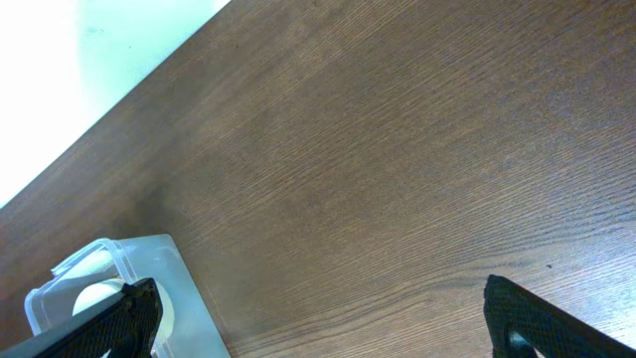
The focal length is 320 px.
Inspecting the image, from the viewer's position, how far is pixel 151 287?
0.311 feet

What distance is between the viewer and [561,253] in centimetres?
28.6

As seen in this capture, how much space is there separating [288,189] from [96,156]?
336mm

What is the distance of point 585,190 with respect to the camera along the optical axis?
0.915 feet

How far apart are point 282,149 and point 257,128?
0.04m

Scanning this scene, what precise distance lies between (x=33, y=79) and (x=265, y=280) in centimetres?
37.4

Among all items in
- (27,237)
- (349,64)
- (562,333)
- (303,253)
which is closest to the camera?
(562,333)

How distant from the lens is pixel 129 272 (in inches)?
13.90

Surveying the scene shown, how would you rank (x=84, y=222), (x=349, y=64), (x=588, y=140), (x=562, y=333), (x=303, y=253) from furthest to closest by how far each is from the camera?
1. (x=84, y=222)
2. (x=303, y=253)
3. (x=349, y=64)
4. (x=588, y=140)
5. (x=562, y=333)

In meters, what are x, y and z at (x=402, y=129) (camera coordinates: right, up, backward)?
(0.091, 0.050, -0.334)

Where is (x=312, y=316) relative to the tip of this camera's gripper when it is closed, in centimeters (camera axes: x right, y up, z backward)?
(-0.3, -12.7, -27.9)

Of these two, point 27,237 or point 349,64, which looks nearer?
point 349,64

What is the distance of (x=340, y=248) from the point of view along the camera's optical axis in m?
0.36

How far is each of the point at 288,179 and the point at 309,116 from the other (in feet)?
0.25

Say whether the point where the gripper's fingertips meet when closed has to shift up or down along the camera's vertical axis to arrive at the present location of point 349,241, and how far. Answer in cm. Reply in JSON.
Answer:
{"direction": "down", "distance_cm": 3.5}

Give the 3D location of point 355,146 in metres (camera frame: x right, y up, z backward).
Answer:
(0.044, 0.034, -0.353)

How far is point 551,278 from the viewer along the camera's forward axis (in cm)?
28.9

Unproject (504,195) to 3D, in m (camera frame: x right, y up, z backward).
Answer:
(0.178, -0.017, -0.301)

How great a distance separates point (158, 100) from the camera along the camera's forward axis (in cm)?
45.3

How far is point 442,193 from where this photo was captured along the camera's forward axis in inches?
12.65

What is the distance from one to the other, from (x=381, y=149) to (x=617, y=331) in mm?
257

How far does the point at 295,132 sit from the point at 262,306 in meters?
0.22

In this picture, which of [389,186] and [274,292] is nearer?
[389,186]

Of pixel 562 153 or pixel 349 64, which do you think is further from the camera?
pixel 349 64

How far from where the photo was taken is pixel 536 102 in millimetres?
291

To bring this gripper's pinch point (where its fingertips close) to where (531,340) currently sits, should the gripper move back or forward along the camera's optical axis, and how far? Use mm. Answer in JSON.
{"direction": "back", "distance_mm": 23}

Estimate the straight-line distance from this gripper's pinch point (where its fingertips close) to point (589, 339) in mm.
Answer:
62
